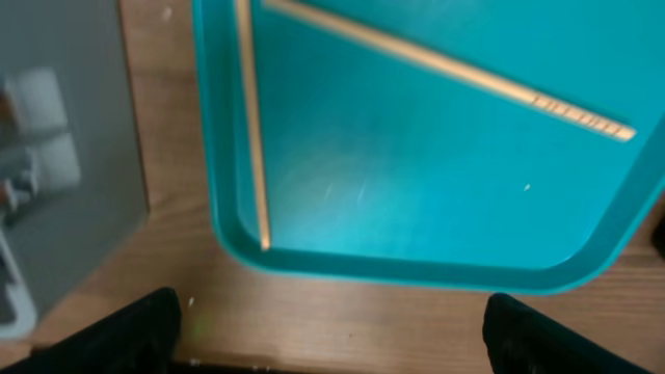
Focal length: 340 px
gripper-frame in-plane gripper move to the thin wooden chopstick at pixel (356, 31) (mm; use signs: + is right and up) = 14, 68
fingertip-to-teal tray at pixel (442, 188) distance (mm) = 169
forward gap from the jaw tips along the approach axis to the thin wooden chopstick at pixel (356, 31) (mm) = 143
